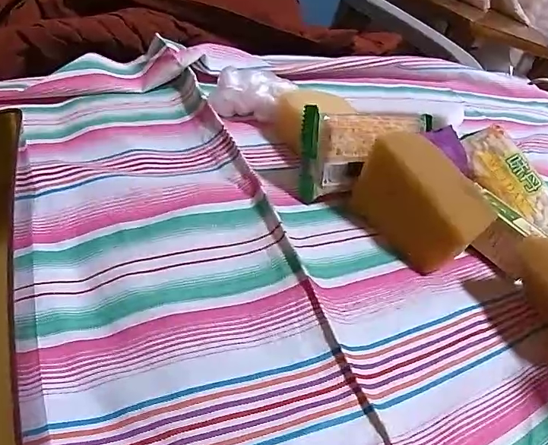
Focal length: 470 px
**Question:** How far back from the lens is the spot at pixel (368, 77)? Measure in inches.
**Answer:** 19.7 inches

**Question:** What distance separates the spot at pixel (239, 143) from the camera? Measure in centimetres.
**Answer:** 33.6 centimetres

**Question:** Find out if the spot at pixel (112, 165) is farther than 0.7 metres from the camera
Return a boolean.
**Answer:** false

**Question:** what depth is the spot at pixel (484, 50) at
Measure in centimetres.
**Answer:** 107.7 centimetres

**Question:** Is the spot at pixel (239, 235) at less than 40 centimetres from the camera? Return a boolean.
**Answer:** true

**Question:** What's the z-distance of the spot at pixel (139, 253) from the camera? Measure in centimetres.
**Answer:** 23.5 centimetres

